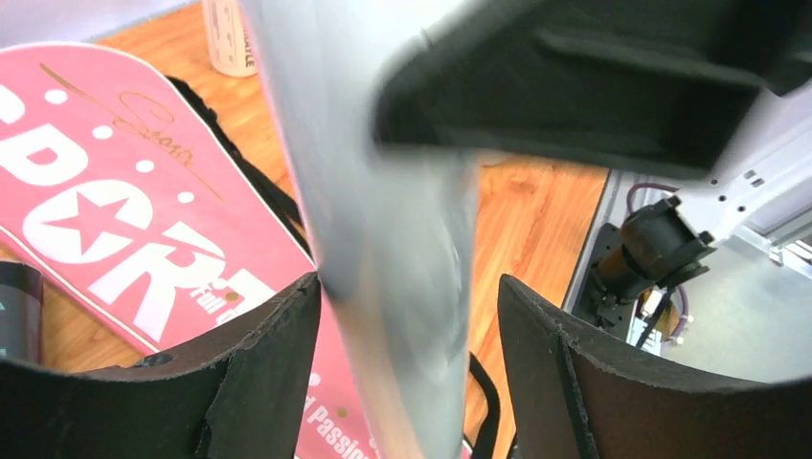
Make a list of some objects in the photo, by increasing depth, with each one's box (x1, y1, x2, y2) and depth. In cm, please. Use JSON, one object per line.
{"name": "pink fabric bag", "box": [0, 43, 376, 459], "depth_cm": 43.3}
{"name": "white cup", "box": [202, 0, 259, 77], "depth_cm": 55.1}

